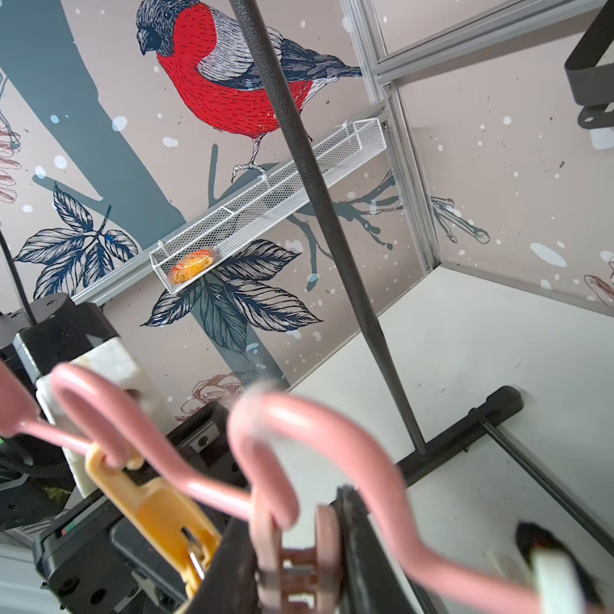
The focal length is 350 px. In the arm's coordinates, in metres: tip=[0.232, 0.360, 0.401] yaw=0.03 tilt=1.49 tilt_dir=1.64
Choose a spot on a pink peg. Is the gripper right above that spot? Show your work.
Pink peg: at (327, 558)
Spot straight below the gripper: (298, 500)
Gap right in the image ≈ 0.010 m
Gap up in the image ≈ -0.016 m
Image right, in the arm's axes = (cos(yaw), sin(yaw)) = (cos(0.03), sin(0.03)) = (1.000, 0.030)
Image up, in the arm's axes = (-sin(yaw), cos(yaw)) = (-0.030, 1.000)
Move = gap right × image right + gap up × image up = 0.010 × (1.000, 0.030) + (-0.016) × (-0.030, 1.000) = (0.010, -0.016) m
Goal = tip + move = (0.232, 0.360) + (0.010, -0.016) = (0.242, 0.344) m
Distance to move = √(0.010² + (-0.016)²) = 0.019 m
Lined up (within 0.02 m)? 0.019 < 0.02, so yes
